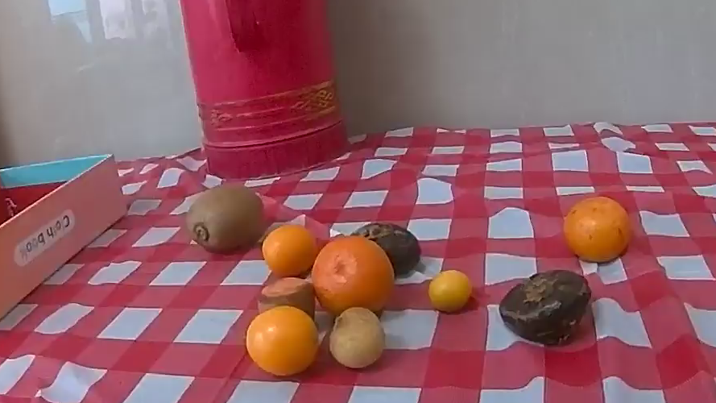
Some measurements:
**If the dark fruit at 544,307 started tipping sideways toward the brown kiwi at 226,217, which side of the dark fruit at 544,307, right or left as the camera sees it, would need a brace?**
left

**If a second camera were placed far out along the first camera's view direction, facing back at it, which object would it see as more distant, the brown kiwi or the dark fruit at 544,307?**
the dark fruit

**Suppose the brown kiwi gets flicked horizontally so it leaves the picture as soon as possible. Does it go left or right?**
left

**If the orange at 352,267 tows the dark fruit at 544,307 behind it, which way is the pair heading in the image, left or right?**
left

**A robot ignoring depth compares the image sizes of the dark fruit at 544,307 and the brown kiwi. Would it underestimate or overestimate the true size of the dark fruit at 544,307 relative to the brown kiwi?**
overestimate

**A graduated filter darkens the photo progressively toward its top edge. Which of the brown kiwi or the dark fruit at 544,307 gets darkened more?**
the brown kiwi

